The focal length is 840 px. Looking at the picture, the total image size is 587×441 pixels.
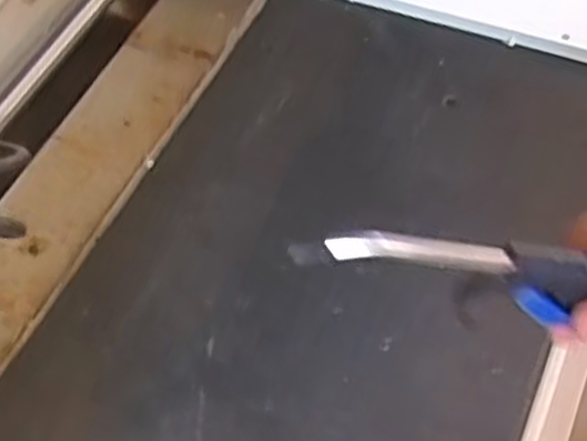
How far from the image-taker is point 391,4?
859mm

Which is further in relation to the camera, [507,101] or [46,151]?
[46,151]

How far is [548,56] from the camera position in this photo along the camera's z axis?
80.9 centimetres

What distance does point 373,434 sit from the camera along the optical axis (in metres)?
0.62

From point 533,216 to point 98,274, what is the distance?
0.38 m

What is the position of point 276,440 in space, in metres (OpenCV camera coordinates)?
(-0.011, 0.160, 0.620)

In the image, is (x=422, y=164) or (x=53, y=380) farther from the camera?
(x=422, y=164)

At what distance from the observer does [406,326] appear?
0.66 meters

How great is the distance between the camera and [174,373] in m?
0.66

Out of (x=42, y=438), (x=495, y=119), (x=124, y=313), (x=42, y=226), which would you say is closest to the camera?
(x=42, y=438)

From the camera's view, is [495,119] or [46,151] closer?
[495,119]

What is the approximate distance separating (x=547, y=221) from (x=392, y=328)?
188 mm

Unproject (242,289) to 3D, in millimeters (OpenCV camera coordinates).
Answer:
(-41, 56, 693)

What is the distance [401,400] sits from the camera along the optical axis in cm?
63.3

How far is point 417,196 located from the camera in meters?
0.75

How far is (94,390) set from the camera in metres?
0.65

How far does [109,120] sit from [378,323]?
24.70 inches

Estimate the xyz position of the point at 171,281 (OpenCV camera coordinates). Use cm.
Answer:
(-10.0, 5.0, 71.0)

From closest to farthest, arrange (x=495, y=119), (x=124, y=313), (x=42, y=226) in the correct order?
(x=124, y=313) < (x=495, y=119) < (x=42, y=226)

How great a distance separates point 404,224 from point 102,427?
0.30 metres

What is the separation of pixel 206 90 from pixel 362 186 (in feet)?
0.64

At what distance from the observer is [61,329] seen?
2.260 ft

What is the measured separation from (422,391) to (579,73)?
0.37m
